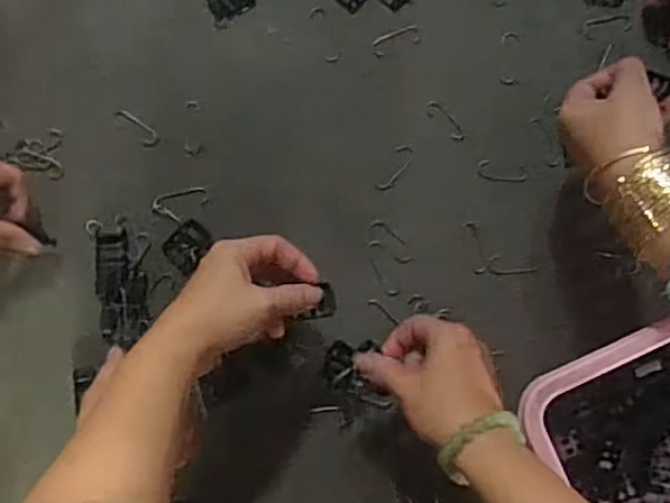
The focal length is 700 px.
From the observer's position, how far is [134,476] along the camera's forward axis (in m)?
0.366

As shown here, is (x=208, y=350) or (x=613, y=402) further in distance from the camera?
(x=613, y=402)

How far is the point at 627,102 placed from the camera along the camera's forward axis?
44.3cm

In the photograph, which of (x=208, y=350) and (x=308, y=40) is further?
(x=308, y=40)

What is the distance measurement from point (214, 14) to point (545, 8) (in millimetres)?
287

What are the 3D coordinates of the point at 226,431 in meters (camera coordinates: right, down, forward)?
(-0.087, 0.143, 0.576)

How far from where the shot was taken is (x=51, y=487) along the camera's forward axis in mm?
354

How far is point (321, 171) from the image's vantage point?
587 millimetres

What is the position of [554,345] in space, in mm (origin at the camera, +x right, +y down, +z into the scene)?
(176, 74, 564)

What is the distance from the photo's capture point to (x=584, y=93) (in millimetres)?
503

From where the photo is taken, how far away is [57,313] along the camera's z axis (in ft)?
1.922

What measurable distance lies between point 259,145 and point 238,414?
0.725ft

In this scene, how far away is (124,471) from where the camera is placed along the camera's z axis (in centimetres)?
36.4

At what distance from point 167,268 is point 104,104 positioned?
15.1 centimetres

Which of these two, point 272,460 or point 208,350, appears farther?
point 272,460

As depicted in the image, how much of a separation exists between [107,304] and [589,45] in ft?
1.540

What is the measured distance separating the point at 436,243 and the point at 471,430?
20.5 centimetres

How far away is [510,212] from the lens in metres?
0.583

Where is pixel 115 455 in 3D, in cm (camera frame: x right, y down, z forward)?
(-11.2, 10.3, 36.9)

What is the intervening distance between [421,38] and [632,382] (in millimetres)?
331

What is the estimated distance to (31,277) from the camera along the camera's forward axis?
1.922 feet
